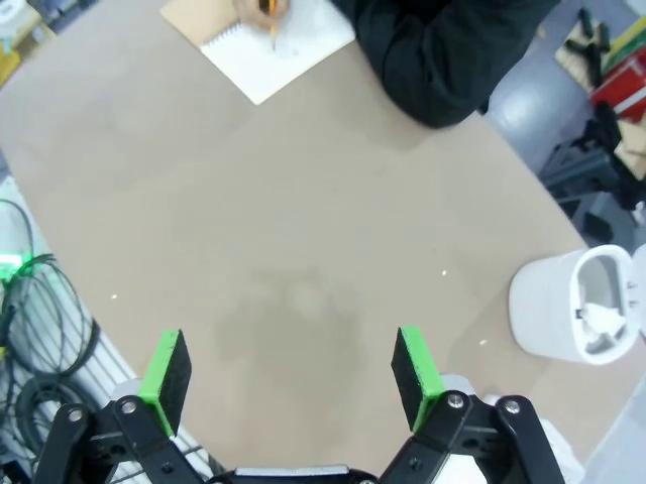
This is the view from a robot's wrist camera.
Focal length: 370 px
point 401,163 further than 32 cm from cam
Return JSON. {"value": true}
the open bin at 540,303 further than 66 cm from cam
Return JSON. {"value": false}
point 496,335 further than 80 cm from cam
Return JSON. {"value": false}
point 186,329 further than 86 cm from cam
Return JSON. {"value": false}
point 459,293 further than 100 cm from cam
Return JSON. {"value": false}
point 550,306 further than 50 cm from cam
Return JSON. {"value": false}
